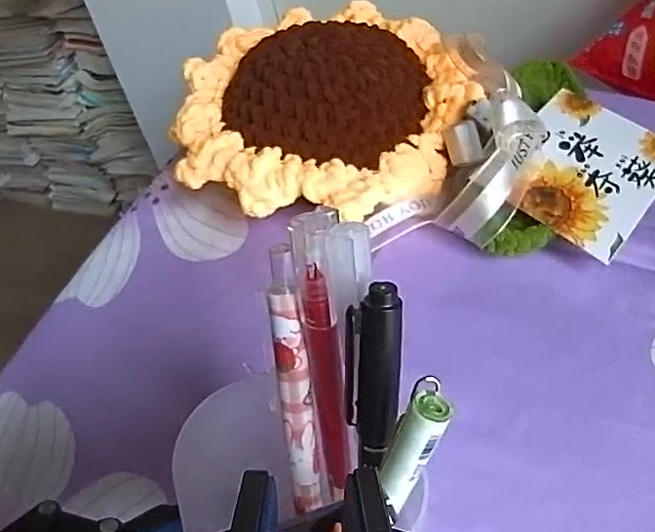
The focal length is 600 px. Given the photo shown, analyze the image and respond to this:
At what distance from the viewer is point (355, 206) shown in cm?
31.1

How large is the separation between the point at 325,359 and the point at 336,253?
0.102 feet

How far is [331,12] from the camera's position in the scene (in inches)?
26.56

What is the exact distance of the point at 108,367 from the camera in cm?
31.4

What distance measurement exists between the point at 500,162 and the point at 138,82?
660mm

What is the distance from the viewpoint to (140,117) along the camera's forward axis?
86.0 cm

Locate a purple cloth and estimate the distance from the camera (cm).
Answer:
(560, 349), 27.1 cm

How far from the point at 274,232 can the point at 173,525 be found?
0.678 ft

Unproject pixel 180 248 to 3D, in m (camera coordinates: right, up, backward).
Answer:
(-0.092, 0.012, -0.369)

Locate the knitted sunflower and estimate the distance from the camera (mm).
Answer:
[322,105], 331 mm

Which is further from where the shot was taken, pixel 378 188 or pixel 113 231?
pixel 113 231

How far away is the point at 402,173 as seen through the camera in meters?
0.33

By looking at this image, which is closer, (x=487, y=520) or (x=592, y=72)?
(x=487, y=520)

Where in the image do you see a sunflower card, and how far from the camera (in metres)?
[595,173], 0.310 metres

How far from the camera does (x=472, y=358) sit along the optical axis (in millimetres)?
278

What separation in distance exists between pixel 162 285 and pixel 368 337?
231mm

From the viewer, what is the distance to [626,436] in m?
0.23

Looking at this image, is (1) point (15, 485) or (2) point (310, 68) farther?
(2) point (310, 68)

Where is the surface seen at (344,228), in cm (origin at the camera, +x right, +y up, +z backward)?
(0.4, 0.9, -15.1)

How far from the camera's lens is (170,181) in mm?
417
